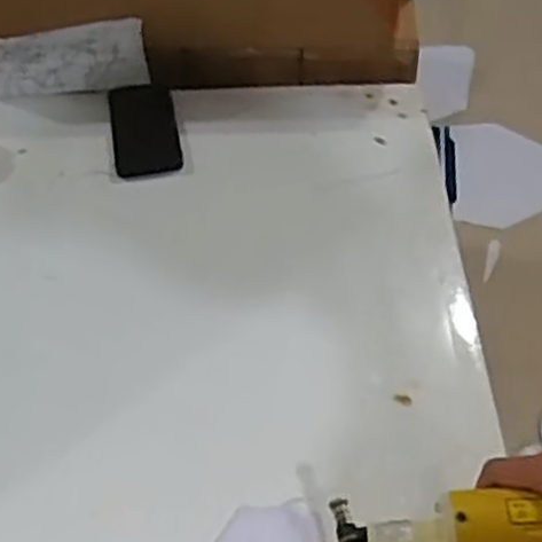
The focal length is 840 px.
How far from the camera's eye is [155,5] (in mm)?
1010

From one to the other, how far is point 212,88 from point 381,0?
0.775ft

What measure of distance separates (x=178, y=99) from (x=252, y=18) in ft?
0.451

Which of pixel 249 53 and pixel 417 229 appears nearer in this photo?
pixel 417 229

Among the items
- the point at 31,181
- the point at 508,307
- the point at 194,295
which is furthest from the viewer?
the point at 508,307

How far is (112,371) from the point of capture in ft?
2.428

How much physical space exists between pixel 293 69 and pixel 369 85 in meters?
0.100

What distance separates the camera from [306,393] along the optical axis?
722 mm

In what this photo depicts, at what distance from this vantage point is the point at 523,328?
1.925 metres

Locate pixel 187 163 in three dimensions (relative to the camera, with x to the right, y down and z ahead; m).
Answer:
(-0.096, -0.124, 0.955)

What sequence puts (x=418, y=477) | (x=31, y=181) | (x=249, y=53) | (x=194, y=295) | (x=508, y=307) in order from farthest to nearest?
(x=508, y=307)
(x=249, y=53)
(x=31, y=181)
(x=194, y=295)
(x=418, y=477)

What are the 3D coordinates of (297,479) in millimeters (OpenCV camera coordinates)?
(20, 160, 669)

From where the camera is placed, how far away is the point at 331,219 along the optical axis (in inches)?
34.13

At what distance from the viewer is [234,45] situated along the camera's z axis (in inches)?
40.94

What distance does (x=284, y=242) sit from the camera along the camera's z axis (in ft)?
2.744

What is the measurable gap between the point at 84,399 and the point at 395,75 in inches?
23.13

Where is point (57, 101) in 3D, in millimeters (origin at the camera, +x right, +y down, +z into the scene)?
(-272, -216, 1045)

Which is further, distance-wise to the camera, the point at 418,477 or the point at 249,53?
the point at 249,53

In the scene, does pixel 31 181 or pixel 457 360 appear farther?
pixel 31 181

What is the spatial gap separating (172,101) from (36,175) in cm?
20.2

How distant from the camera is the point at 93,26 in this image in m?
1.024

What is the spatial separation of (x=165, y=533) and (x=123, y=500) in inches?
1.76

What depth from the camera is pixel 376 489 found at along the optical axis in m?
0.665
